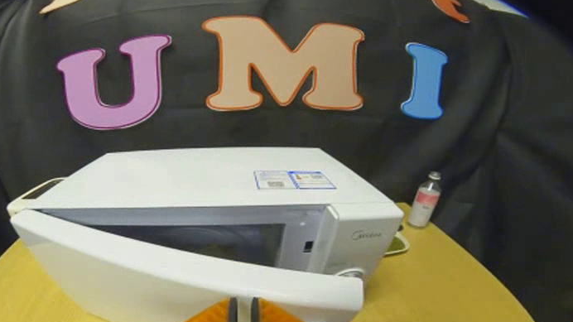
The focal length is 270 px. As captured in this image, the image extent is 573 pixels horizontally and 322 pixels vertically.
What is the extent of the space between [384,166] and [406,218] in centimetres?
18.2

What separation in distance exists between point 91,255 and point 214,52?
19.50 inches

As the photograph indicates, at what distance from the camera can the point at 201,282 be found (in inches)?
5.26

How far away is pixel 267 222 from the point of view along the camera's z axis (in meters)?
0.245

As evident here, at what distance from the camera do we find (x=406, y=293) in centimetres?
39.0

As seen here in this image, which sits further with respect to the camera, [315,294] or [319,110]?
[319,110]

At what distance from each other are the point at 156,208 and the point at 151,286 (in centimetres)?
9.2

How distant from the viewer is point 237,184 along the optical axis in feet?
0.913

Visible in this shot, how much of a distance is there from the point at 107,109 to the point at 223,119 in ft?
0.911

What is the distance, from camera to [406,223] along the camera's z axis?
2.149 ft

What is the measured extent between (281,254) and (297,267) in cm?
2.8

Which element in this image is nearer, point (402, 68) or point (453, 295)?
point (453, 295)

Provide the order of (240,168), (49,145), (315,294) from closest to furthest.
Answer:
1. (315,294)
2. (240,168)
3. (49,145)

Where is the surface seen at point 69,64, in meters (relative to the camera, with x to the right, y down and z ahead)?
(-0.496, -0.305, 0.438)

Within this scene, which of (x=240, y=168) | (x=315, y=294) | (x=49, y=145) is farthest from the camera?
(x=49, y=145)

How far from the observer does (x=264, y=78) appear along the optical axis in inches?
21.27

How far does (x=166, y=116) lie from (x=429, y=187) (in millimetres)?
650

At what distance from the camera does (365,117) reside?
0.614 meters

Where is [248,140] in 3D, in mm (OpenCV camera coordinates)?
(-83, -54, 587)

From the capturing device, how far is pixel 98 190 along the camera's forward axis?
0.239m

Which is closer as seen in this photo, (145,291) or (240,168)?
(145,291)

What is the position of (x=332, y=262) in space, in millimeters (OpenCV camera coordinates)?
(49, 112, 242)

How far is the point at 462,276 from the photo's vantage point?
0.436m
